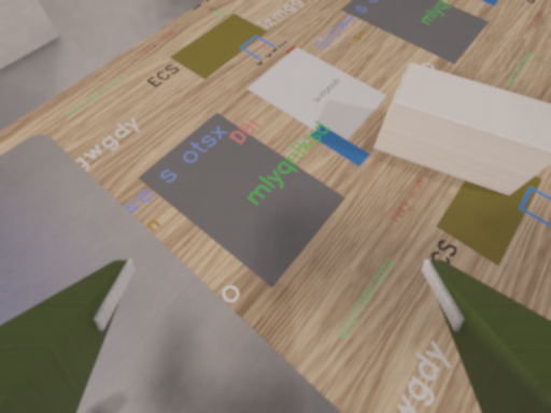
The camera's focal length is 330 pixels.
<question>The block sideways from the fingers: how far, in centimetres? Positive means right.</question>
<answer>9.3</answer>
<question>The spot at pixel (258, 210) sideways from the fingers: how far, in centimetres? Use signs: + is right.</question>
<answer>-1.0</answer>
<question>The spot at pixel (432, 343) sideways from the fingers: how far, in centimetres? Count right as positive.</question>
<answer>7.0</answer>
<question>The spot at pixel (397, 28) sideways from the fingers: how far, in centimetres? Count right as positive.</question>
<answer>9.3</answer>
<question>If the gripper moves 9.7 cm in the direction it points, is it still short of the block, or not? True or false?</question>
<answer>false</answer>
